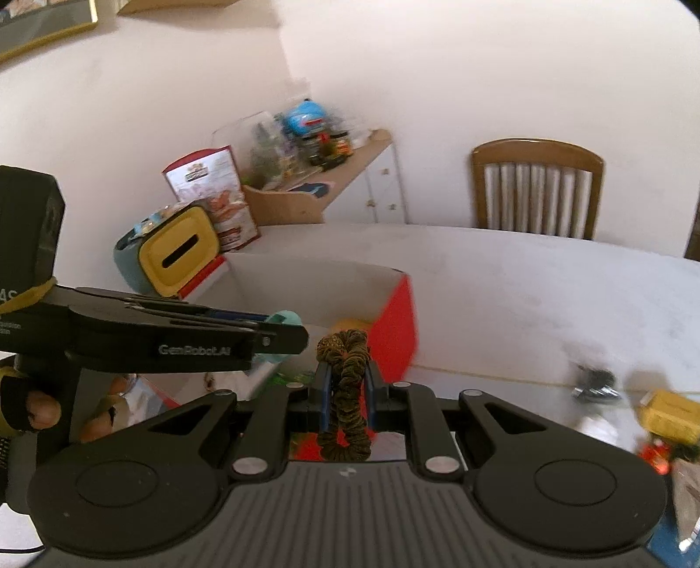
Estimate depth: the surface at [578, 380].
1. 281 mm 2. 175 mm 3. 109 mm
1. 281 mm
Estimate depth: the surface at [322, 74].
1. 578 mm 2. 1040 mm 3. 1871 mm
2. 1040 mm
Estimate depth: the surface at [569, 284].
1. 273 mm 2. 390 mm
2. 390 mm
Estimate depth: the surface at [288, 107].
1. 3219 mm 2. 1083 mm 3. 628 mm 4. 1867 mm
2. 1083 mm
